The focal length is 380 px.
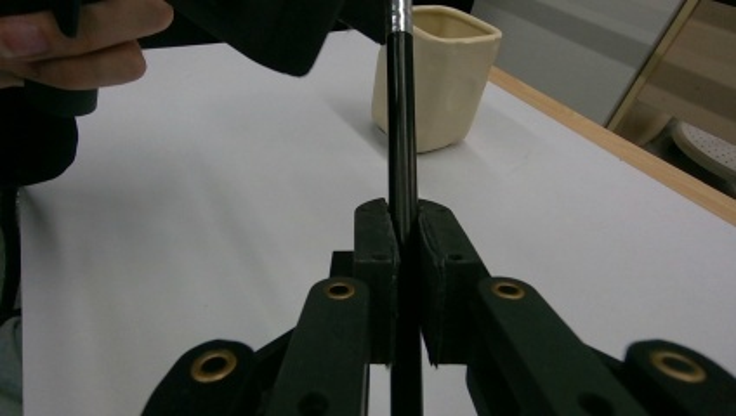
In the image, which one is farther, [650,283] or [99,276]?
[650,283]

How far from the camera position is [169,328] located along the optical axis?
0.672 feet

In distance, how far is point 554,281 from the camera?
261 millimetres

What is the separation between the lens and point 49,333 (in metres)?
0.196

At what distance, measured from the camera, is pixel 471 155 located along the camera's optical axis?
0.366m

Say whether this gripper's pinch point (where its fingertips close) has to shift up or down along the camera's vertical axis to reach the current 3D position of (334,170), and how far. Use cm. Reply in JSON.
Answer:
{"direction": "up", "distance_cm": 3.8}

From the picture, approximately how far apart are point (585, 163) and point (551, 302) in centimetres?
19.7

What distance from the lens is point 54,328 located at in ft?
0.650

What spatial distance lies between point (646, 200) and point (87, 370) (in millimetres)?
435

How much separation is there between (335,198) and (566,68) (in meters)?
1.419

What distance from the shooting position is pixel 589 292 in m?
0.258

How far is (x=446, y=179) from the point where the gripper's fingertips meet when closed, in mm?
231

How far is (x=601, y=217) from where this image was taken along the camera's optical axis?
319 mm

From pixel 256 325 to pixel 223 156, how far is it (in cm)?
16.5

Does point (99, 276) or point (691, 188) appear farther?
point (691, 188)

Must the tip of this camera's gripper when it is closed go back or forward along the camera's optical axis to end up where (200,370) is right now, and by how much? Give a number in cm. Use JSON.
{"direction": "back", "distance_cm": 5.8}

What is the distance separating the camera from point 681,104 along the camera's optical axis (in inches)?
46.68

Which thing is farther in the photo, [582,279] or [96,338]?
[582,279]

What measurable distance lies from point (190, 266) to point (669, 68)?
4.919 ft

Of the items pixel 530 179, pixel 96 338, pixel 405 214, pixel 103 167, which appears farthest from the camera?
pixel 530 179

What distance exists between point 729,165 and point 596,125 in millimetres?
1434

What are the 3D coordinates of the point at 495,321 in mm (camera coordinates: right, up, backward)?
(21, -18, -61)

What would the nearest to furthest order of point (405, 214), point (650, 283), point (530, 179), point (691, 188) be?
point (405, 214), point (650, 283), point (530, 179), point (691, 188)

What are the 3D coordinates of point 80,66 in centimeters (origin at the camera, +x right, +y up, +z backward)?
(-13.1, 6.5, -17.1)

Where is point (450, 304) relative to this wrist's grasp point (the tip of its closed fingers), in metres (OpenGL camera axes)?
(0.007, -0.012, 0.039)

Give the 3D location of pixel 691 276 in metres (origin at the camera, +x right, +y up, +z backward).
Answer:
(0.243, -0.052, -0.281)

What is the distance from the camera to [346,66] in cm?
48.4
